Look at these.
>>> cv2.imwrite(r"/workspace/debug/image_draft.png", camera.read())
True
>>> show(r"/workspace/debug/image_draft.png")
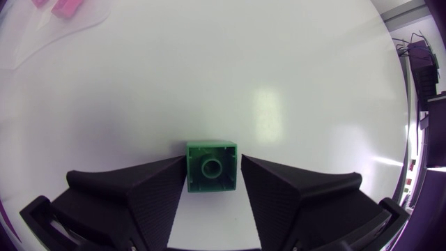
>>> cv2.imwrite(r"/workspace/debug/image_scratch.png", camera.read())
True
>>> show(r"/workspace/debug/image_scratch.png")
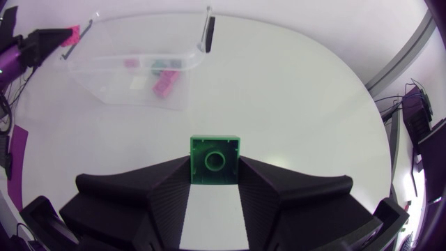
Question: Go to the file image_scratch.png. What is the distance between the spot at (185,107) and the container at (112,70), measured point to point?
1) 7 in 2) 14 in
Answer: 1

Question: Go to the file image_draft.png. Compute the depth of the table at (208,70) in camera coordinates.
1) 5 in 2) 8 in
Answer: 1

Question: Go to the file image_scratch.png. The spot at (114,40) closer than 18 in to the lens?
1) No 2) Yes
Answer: 2

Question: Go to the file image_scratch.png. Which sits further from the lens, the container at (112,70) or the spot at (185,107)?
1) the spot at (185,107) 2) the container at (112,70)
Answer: 1

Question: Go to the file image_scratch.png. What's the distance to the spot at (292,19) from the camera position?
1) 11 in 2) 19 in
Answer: 2

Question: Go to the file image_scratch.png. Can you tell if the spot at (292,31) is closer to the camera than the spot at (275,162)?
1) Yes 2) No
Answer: 2

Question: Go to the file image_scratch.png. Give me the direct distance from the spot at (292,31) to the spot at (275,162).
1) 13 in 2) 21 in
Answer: 2

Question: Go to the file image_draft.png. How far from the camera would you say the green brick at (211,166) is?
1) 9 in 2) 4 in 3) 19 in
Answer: 2

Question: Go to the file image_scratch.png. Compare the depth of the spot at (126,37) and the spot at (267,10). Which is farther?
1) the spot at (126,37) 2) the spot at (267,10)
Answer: 2

